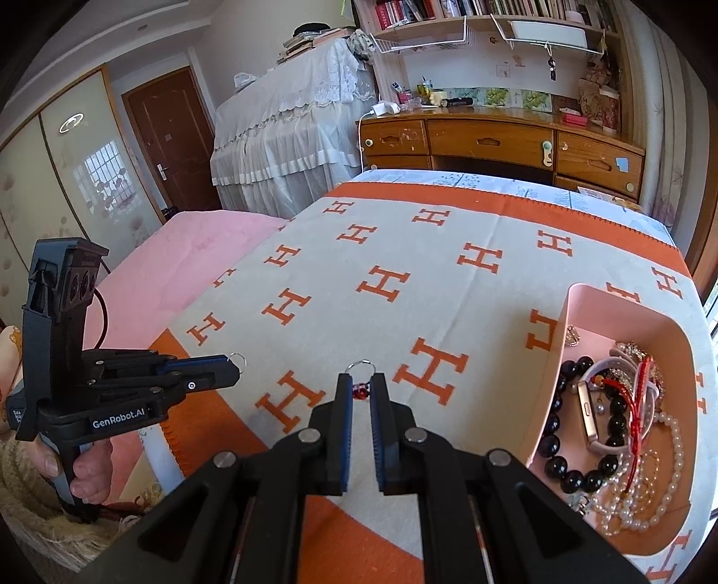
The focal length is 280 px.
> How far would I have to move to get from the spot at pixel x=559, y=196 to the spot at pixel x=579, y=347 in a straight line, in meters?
0.327 meters.
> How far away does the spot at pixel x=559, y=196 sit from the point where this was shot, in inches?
13.5 inches.
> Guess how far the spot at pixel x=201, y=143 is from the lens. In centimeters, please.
236.8 centimeters.
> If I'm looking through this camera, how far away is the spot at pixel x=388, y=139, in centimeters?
99.8 centimeters.
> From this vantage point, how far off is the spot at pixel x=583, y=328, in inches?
6.9 inches.
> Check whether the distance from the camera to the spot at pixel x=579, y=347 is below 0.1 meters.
Nope.
